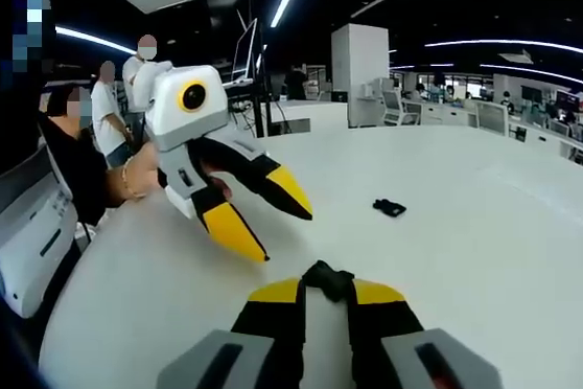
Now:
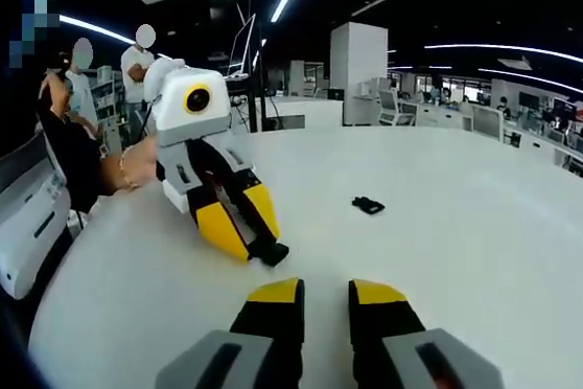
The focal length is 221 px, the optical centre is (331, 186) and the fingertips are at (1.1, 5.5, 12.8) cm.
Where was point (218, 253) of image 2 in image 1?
[230, 258]
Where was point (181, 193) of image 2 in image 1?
[185, 198]
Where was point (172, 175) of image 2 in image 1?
[175, 180]
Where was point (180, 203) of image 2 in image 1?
[185, 208]
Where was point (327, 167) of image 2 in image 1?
[339, 170]
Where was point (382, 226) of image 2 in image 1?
[400, 228]
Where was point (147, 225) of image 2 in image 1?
[154, 233]
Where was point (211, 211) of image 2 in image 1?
[220, 213]
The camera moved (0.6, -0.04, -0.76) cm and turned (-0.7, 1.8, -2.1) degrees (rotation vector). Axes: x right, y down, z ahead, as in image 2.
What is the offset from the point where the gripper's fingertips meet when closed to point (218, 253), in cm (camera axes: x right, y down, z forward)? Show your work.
Same point in image 1: (230, 258)
Lens distortion: too large to triangulate
Depth by eye ≈ 15.5 cm
Right of the camera ≈ -9.0 cm
Down from the camera ≈ 5.4 cm
Offset = (right, down, depth) - fingertips = (-9.0, 5.4, 15.5) - (1.1, 5.5, 12.8) = (-10.1, -0.1, 2.7) cm
Would the fingertips close on that exact spot? no
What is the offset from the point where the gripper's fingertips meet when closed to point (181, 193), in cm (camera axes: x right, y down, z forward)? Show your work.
Same point in image 1: (185, 198)
Lens distortion: too large to triangulate
Depth by eye ≈ 14.6 cm
Right of the camera ≈ -11.9 cm
Down from the camera ≈ 0.6 cm
Offset = (right, down, depth) - fingertips = (-11.9, 0.6, 14.6) - (1.1, 5.5, 12.8) = (-13.0, -4.9, 1.8) cm
Would the fingertips close on that exact spot? no
